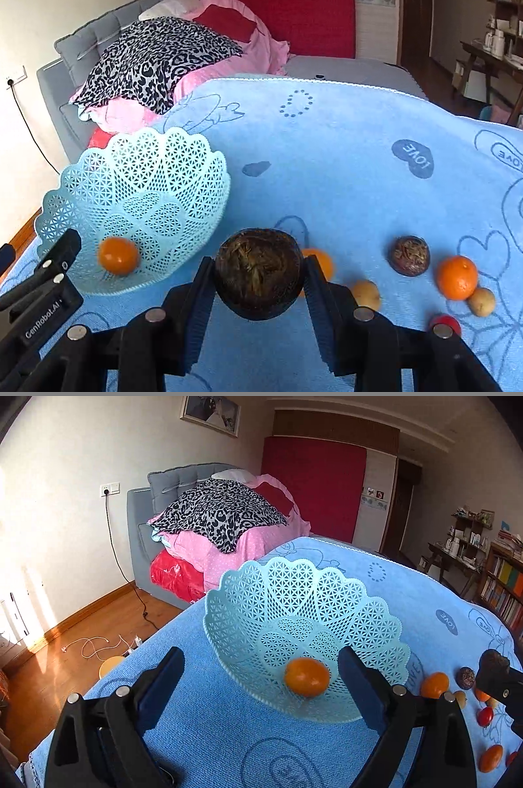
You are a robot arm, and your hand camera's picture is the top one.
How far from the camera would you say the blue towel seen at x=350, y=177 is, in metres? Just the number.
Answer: 0.307
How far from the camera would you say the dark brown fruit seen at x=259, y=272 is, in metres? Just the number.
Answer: 0.100
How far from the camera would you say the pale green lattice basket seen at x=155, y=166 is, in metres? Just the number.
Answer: 0.319
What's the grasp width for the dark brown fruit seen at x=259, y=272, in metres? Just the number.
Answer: 0.036
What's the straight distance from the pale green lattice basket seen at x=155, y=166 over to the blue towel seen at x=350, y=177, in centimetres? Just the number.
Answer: 23.7
